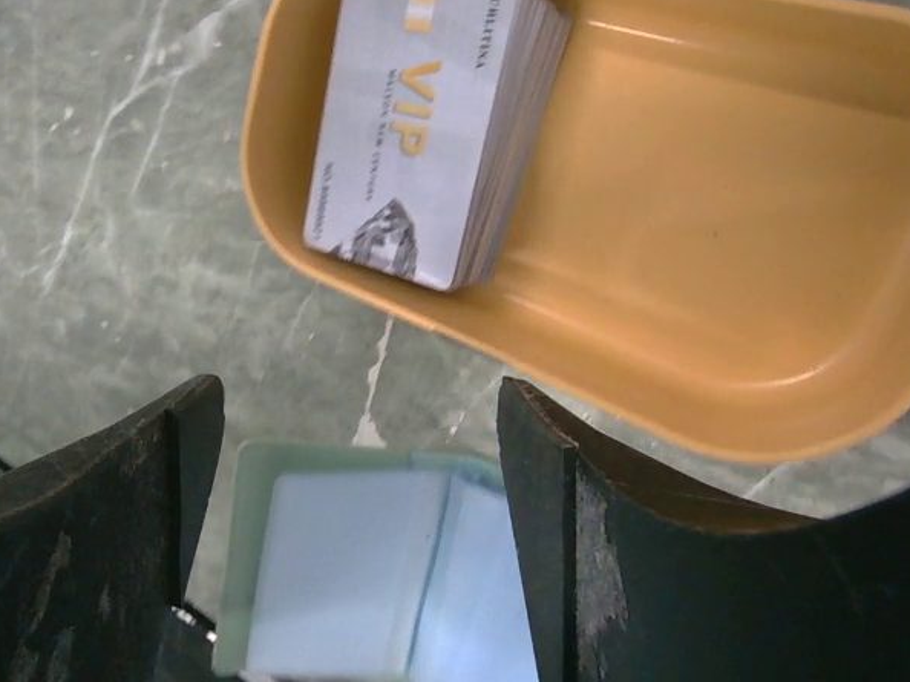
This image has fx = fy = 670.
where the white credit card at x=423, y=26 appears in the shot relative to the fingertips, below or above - above
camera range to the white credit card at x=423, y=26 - 187 mm
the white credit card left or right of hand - right
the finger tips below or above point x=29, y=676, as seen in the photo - above
